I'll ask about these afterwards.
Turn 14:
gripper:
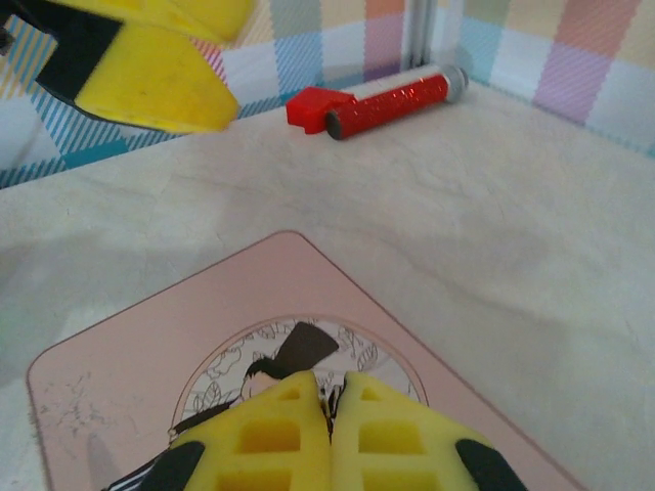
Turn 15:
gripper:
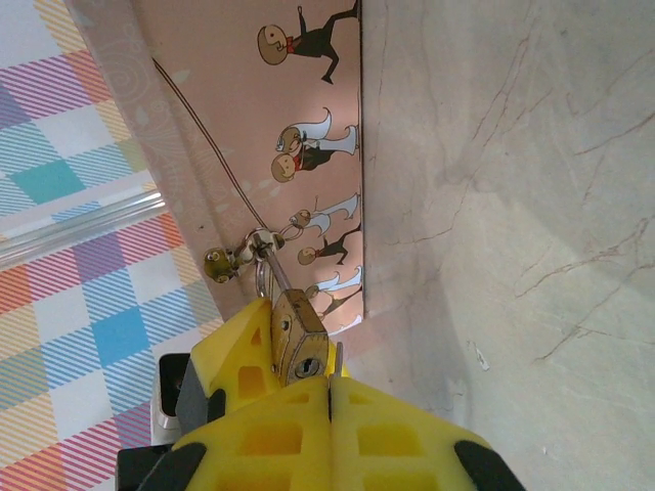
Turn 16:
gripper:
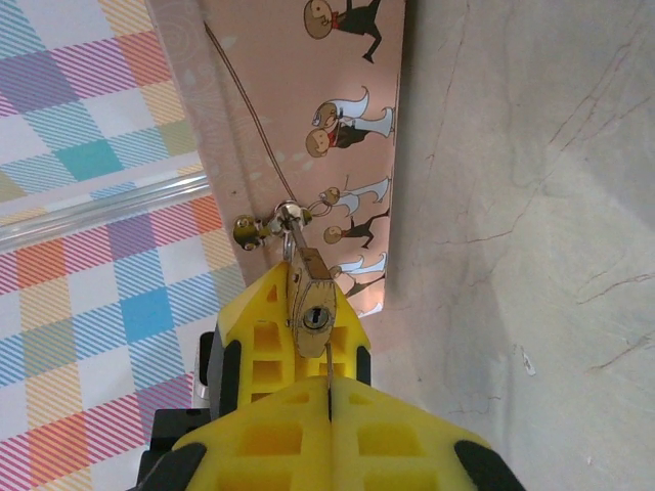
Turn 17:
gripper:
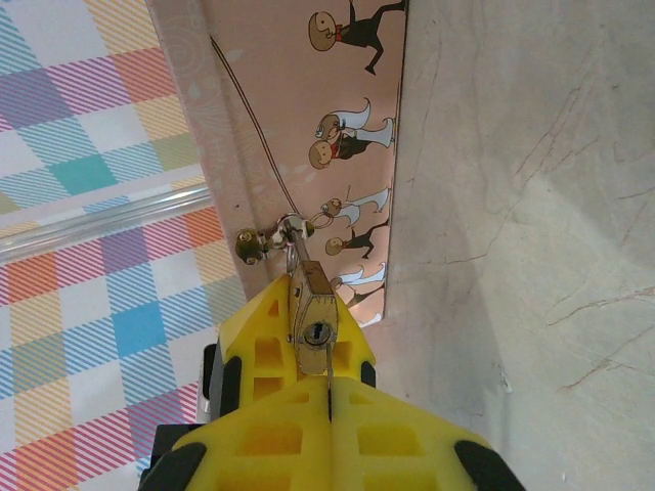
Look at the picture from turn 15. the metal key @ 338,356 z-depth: 0.158 m
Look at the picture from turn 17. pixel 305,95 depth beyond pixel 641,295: 0.055 m
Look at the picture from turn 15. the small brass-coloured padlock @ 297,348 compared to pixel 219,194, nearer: The small brass-coloured padlock @ 297,348
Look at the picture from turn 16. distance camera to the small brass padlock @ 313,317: 0.131 m
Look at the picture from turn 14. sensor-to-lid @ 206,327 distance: 0.223 m
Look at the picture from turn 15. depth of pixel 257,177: 0.162 m
